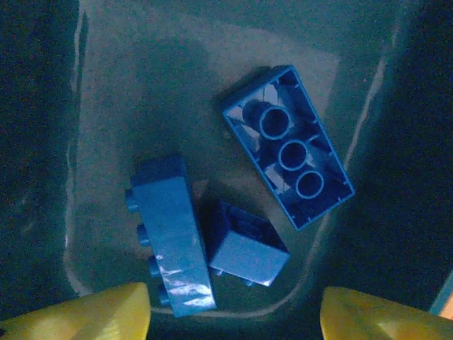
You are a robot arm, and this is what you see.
To grasp the small blue brick seen at (160, 194), the jaws have to slide left.
For the jaws to point directly at the small blue brick seen at (160, 194), the camera frame direction is up.
Looking down the gripper's axis, the fingertips are behind the small blue brick seen at (160, 194) by 31 mm.
